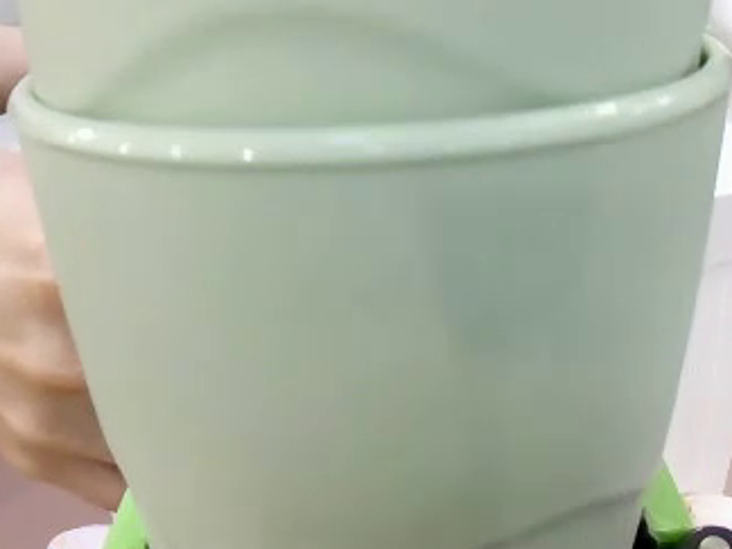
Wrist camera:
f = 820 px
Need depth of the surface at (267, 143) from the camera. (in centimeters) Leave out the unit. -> 6.0
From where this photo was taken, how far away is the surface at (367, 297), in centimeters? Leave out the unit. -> 6.5
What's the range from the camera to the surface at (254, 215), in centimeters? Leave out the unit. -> 6.2
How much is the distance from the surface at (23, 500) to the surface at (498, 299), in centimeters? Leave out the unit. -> 55.7
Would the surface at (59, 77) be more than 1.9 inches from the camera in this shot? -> yes
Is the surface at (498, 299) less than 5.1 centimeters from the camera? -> no
